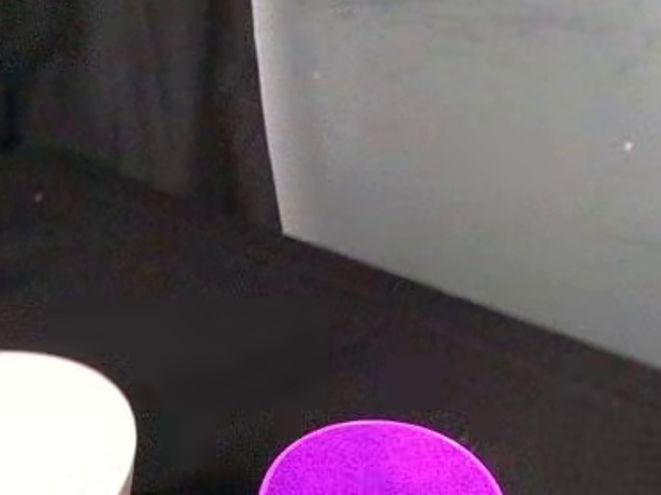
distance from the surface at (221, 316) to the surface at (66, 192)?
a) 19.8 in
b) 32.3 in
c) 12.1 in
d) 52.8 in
c
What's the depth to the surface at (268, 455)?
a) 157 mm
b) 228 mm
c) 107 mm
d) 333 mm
d
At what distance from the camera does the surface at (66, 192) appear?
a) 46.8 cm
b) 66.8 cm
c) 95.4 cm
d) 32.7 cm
b
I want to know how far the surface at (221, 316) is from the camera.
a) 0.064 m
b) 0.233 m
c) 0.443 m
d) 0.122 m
c
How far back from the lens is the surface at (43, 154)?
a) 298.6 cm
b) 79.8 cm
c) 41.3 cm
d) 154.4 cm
b
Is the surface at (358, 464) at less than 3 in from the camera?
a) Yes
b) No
b
